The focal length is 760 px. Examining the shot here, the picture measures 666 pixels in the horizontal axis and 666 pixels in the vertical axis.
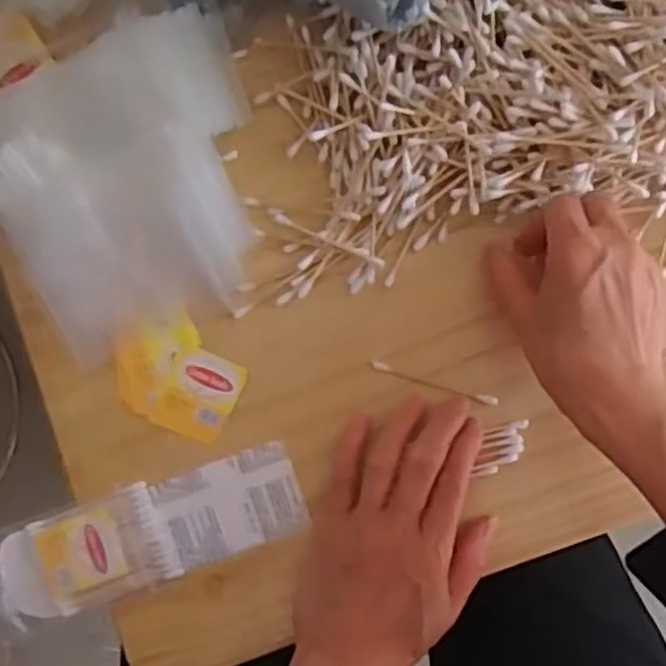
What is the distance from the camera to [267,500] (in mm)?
434

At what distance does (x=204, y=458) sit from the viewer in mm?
442

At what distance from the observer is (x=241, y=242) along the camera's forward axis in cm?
43.6

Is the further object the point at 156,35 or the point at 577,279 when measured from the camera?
the point at 156,35

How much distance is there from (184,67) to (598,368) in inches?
10.51

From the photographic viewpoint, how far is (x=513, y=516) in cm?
42.0

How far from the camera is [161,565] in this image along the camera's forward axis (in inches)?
16.85

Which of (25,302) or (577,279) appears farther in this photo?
(25,302)

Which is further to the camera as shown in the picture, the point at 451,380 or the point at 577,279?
the point at 451,380

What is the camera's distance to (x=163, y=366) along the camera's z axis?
1.458 ft

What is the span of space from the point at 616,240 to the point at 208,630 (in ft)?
0.99

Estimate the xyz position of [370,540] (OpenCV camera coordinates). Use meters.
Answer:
(0.020, 0.109, 0.393)

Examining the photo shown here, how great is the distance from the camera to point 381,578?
0.38m

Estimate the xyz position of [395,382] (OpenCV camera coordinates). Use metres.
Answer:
(0.036, 0.029, 0.434)

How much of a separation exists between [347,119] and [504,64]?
0.294 feet

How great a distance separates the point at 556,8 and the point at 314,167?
0.16 meters

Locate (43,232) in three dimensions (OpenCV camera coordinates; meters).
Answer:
(-0.157, -0.053, 0.425)

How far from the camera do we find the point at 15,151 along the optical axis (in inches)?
16.56

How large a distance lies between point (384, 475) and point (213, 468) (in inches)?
3.99

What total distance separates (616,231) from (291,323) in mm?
183

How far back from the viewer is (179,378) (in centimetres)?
44.5
